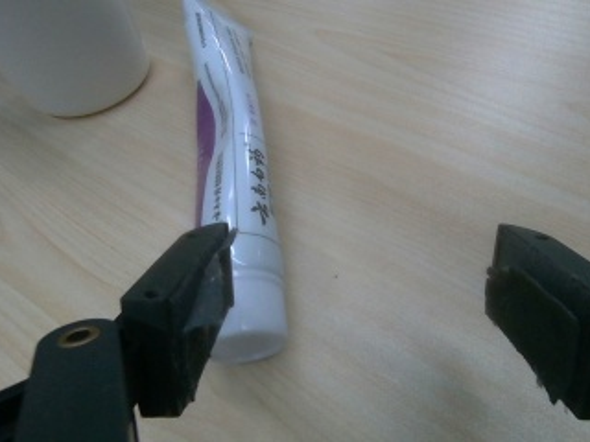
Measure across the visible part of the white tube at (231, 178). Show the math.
True size ≈ 2.6 cm
Endpoints: (198, 183), (266, 174)
Size in pixels = √((266 - 198)² + (183 - 174)²) = 69 px
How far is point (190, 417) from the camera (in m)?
0.12
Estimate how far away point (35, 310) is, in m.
0.15
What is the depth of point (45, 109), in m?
0.21
